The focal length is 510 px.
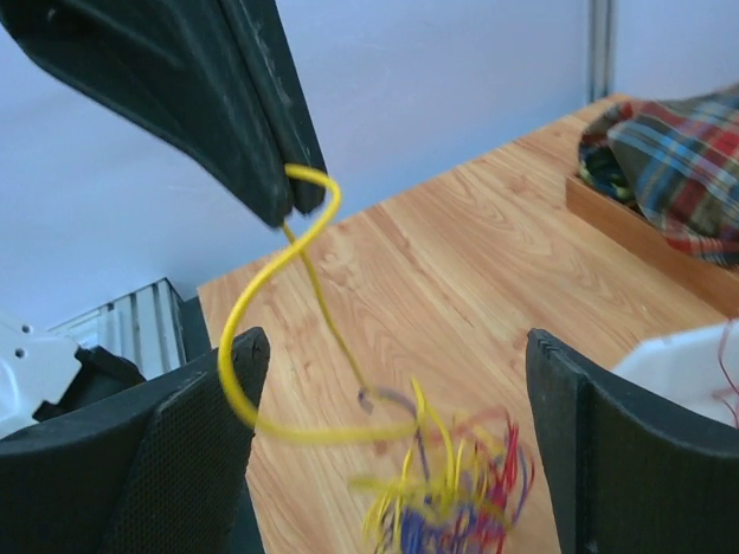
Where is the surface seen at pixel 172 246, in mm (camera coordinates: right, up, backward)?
(-259, 40, -700)

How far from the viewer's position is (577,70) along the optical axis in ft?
2.53

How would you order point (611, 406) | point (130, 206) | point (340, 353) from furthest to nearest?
point (130, 206), point (340, 353), point (611, 406)

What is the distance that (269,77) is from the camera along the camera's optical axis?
10.6 centimetres

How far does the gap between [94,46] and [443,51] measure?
2.061 feet

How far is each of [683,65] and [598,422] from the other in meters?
0.75

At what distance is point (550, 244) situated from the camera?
0.57 m

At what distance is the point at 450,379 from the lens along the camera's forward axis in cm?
47.1

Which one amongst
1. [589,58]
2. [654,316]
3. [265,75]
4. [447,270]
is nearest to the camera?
[265,75]

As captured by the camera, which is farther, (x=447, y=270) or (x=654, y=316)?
(x=447, y=270)

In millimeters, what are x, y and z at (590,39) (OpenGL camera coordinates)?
(340, 365, -748)

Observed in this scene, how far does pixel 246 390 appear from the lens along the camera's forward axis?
0.13 metres

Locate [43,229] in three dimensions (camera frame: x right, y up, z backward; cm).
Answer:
(-38.0, 5.6, -63.2)

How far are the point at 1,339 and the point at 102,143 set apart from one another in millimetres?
325

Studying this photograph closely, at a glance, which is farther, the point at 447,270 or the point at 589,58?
the point at 589,58

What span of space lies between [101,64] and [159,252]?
0.61 metres

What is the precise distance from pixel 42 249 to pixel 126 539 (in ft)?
2.19

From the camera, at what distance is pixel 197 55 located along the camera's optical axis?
0.10 m

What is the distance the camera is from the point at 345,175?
28.57 inches

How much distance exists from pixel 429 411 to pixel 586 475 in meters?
0.36

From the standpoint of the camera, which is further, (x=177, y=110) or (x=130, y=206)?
(x=130, y=206)

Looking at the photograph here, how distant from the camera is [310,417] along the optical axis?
0.48 metres

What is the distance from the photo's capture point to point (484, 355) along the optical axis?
0.48 meters
